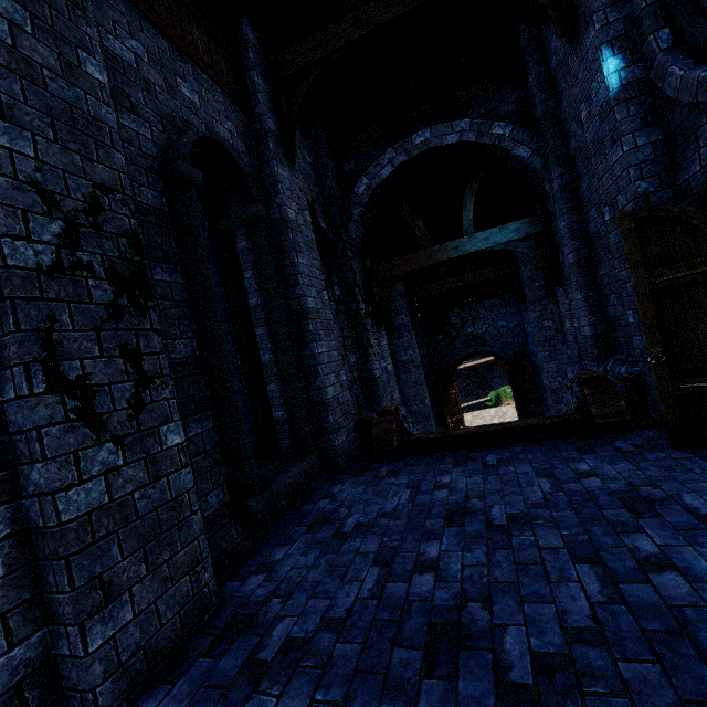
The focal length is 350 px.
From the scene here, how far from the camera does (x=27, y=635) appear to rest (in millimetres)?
1967

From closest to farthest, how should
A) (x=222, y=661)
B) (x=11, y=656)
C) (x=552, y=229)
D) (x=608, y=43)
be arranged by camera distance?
(x=11, y=656), (x=222, y=661), (x=608, y=43), (x=552, y=229)

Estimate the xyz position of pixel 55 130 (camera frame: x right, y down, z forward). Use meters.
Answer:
(-2.04, -1.52, 2.42)

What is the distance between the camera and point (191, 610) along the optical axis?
2.61 metres

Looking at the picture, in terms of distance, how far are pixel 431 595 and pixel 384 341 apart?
25.2ft

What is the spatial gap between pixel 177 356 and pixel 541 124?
7.93 meters

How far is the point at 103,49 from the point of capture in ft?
10.8

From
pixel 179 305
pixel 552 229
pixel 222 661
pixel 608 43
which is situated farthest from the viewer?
pixel 552 229

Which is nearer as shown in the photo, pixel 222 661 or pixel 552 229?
pixel 222 661

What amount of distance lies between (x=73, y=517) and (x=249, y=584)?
1.63 meters

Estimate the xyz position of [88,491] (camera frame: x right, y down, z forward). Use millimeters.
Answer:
(-1604, 834, 2143)

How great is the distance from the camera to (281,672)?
6.86 ft

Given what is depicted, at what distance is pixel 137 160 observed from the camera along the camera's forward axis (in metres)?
3.40

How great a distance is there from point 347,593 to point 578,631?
4.91ft

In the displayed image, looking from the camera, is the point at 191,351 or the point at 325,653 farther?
the point at 191,351

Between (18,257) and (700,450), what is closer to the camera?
(18,257)

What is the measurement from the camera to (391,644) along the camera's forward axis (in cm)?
211

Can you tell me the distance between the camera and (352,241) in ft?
28.0

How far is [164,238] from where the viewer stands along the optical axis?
3.50m

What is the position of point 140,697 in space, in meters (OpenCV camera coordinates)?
(-1.28, 2.08, 2.13)

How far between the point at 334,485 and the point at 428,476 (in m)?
1.35

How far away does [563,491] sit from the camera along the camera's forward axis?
137 inches

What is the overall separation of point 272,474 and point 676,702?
11.6ft
